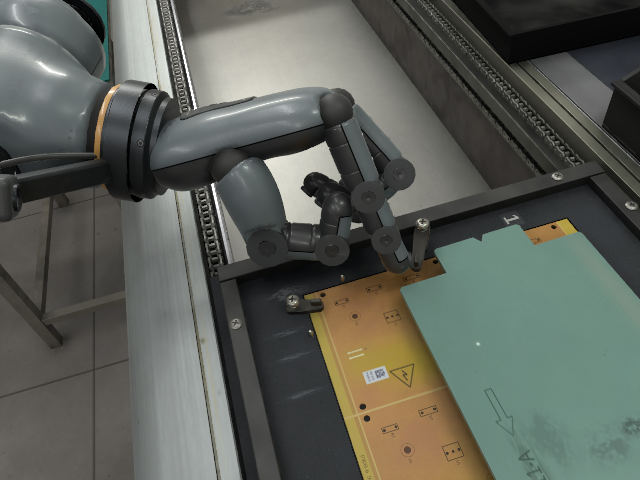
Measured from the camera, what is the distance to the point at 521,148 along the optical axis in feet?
1.445

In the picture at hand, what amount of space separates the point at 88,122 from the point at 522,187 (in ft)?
0.841

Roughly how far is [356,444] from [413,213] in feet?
0.481

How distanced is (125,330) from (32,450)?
29.4cm

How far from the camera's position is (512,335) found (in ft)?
0.895

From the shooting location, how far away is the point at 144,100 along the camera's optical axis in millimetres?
283

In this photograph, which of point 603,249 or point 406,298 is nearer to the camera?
point 406,298

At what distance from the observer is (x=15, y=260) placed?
1.434 m

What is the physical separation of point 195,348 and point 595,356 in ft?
0.662

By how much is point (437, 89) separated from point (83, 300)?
1.046 metres

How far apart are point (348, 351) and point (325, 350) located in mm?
12

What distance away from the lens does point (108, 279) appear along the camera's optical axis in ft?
4.450

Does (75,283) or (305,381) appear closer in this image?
(305,381)

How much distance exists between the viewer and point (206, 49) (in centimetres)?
78.6

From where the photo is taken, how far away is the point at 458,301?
0.289m

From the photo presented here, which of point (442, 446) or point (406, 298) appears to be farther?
point (406, 298)

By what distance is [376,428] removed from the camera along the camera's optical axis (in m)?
0.264

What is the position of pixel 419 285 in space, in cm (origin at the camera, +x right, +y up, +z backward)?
(5.4, -2.5, -29.9)

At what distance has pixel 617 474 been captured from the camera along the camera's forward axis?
8.89 inches

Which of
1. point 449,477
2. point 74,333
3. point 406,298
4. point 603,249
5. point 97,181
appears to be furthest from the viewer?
point 74,333

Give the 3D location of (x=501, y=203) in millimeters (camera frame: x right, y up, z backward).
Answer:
(114, 23, -345)

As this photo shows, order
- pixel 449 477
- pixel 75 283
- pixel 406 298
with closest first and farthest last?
pixel 449 477 < pixel 406 298 < pixel 75 283

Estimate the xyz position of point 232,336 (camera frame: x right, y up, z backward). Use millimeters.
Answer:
(-48, -52, -299)
